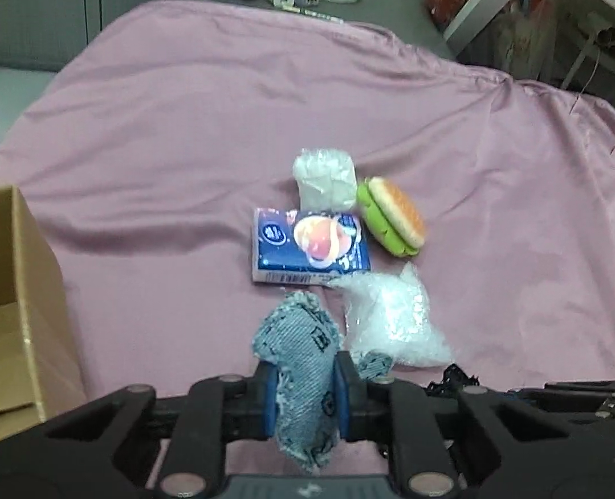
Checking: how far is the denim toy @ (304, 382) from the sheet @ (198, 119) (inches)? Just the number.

11.1

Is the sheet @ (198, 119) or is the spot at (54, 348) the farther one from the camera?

sheet @ (198, 119)

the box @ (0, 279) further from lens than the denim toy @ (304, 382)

yes

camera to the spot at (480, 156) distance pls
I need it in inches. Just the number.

15.7

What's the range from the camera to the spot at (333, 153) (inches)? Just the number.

11.5

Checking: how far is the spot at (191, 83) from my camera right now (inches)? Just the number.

14.9

